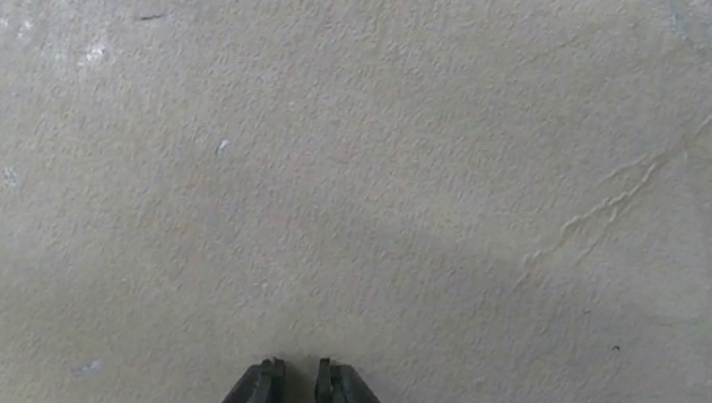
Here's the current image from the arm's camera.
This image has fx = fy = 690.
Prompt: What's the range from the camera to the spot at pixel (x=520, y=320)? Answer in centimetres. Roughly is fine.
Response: about 15cm

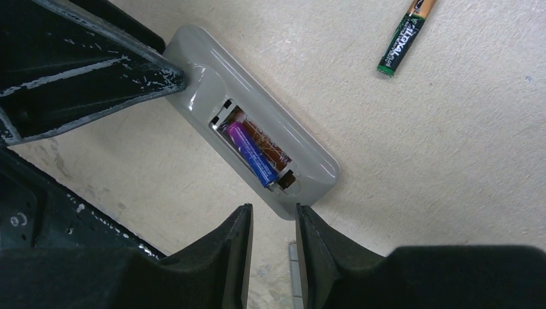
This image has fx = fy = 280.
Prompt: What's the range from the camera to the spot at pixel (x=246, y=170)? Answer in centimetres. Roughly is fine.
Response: about 17cm

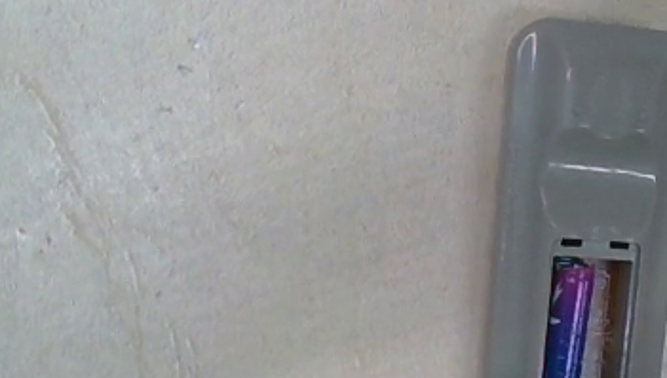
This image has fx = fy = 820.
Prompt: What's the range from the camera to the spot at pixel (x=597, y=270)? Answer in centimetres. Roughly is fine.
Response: about 20cm

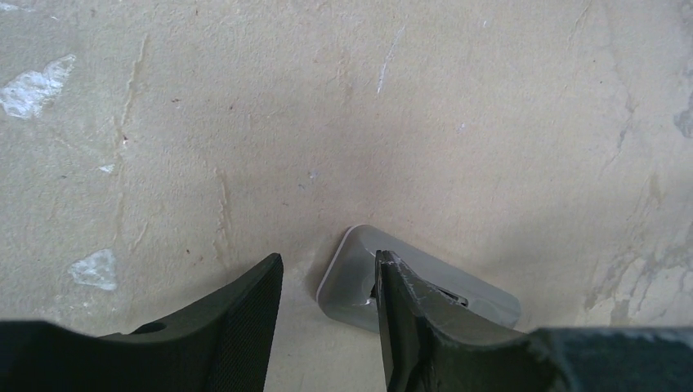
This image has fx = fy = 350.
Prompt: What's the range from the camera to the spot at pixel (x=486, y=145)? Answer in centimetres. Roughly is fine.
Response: about 21cm

